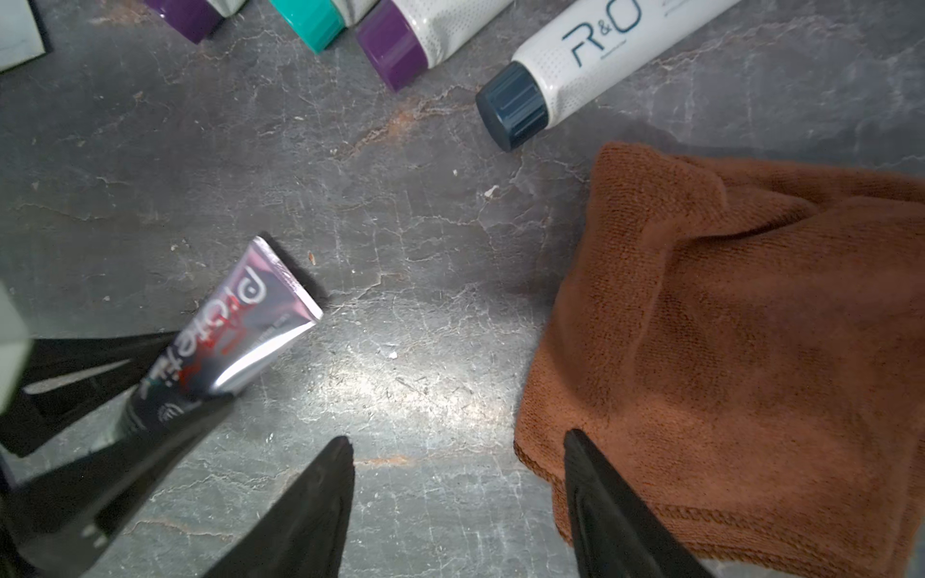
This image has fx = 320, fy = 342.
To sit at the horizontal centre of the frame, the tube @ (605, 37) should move left.
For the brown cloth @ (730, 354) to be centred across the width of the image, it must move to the left.
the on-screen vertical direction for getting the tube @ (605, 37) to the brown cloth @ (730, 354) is down
